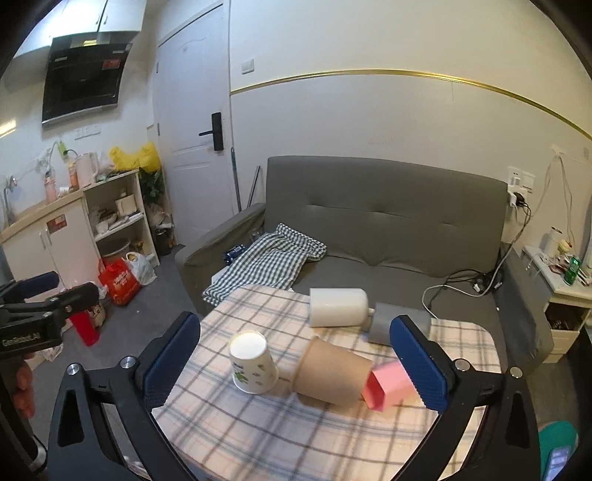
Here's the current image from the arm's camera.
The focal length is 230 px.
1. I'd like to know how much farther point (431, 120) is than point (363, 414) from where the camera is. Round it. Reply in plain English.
I'd say 50 cm.
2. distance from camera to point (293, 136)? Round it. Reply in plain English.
Close to 108 cm.
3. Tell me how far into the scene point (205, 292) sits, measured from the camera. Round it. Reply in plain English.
Depth: 81 cm.
